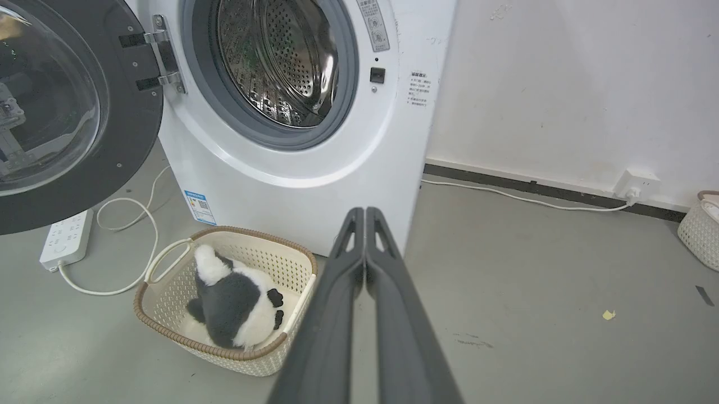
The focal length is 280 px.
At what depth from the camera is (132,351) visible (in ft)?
1.775

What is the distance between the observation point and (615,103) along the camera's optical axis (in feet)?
2.523

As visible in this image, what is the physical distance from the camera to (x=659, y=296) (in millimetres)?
673

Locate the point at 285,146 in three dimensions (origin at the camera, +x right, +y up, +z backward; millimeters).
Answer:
(-148, 108, -563)

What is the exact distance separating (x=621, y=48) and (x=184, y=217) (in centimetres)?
133.5

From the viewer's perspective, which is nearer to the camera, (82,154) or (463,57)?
(82,154)

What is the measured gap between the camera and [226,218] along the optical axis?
74.3 centimetres

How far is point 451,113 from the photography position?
3.047ft

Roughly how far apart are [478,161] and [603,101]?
0.386m

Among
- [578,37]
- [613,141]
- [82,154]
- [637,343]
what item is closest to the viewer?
[82,154]

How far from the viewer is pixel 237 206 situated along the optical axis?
2.285ft

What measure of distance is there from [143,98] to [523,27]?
0.921 m

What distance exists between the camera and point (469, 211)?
932 millimetres

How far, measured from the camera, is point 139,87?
490 millimetres

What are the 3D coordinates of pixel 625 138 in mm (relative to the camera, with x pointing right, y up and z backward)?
(820, 187, -813)

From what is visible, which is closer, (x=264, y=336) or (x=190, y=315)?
(x=264, y=336)

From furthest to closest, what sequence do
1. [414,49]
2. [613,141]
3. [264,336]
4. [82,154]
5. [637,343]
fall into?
1. [613,141]
2. [637,343]
3. [264,336]
4. [82,154]
5. [414,49]

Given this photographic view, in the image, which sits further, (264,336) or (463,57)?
(463,57)

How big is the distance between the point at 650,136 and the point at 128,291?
58.93 inches

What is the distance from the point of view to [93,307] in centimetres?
61.0

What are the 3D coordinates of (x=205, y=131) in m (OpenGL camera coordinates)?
(-0.337, 0.150, -0.603)

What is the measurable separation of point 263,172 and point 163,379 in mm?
447

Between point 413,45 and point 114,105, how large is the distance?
51.6 cm
